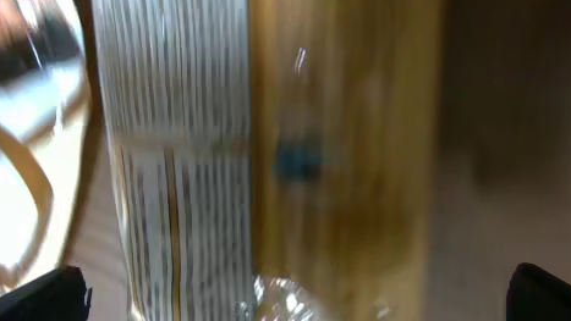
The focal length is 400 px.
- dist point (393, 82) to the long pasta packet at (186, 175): 0.052m
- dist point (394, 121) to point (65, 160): 0.096m
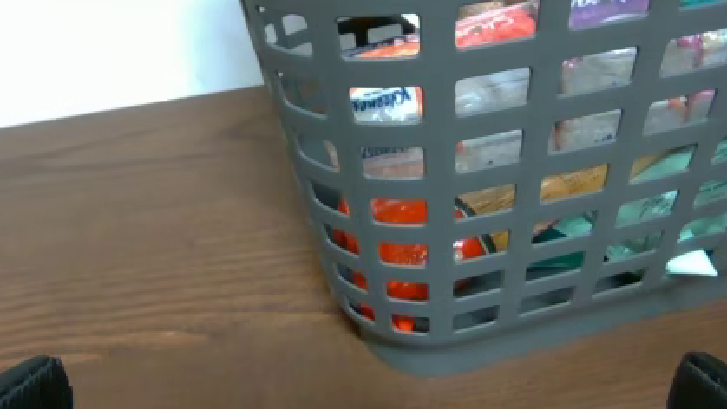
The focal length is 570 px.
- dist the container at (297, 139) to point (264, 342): 0.154m
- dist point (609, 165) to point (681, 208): 0.055m
